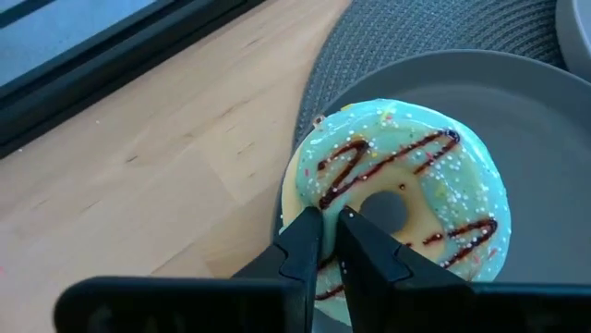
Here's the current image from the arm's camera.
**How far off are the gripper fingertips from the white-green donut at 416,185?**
Close to 1.3 inches.

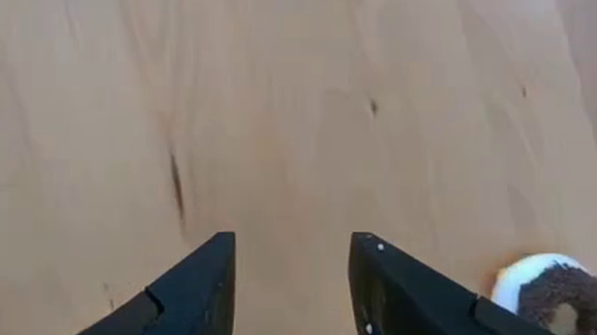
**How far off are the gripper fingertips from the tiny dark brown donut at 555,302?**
Close to 5.9 inches.

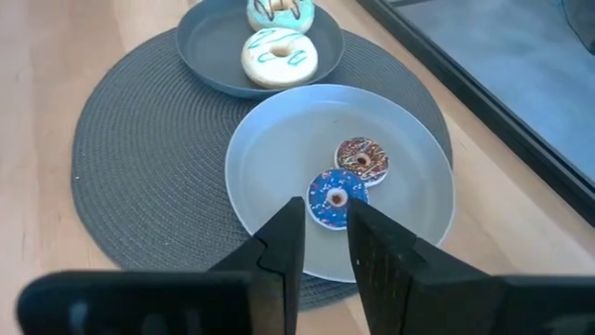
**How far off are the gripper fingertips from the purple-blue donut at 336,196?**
Close to 5.2 inches.

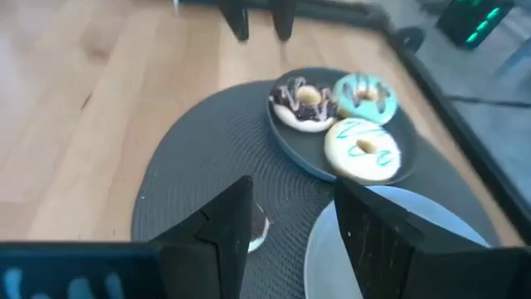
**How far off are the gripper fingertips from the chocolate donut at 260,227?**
Close to 5.3 inches.

